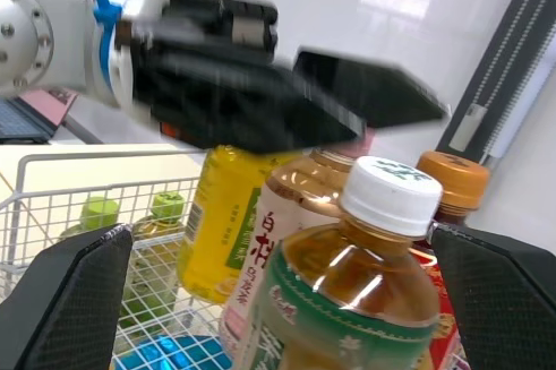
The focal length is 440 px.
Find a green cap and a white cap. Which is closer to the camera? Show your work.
Green cap: pixel (101, 212), depth ≈ 36.5 cm
White cap: pixel (390, 195), depth ≈ 12.8 cm
Depths: 12.8 < 36.5
Closer: white cap
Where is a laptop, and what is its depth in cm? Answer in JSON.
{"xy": [27, 114], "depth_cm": 111.2}
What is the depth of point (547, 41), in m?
0.621
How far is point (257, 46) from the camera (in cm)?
19.1
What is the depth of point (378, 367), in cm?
13.7
